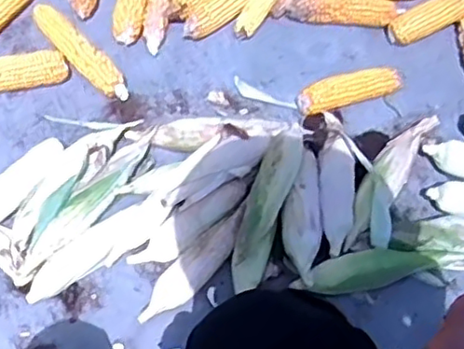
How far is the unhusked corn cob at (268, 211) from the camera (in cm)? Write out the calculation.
Opposite edges: (292, 128), (237, 293)
Physical size ≈ 24.4 cm
Size in pixels = √((292 - 237)² + (293 - 128)²) = 174 px
Focal length ≈ 660 px
Depth = focal length × physical size / size in pixels = 660 × 24.4 / 174 = 92.6 cm
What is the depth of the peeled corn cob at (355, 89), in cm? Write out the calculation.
Opposite edges: (297, 104), (400, 75)
Physical size ≈ 17.1 cm
Size in pixels = √((400 - 297)² + (104 - 75)²) = 107 px
Depth = focal length × physical size / size in pixels = 660 × 17.1 / 107 = 105.5 cm
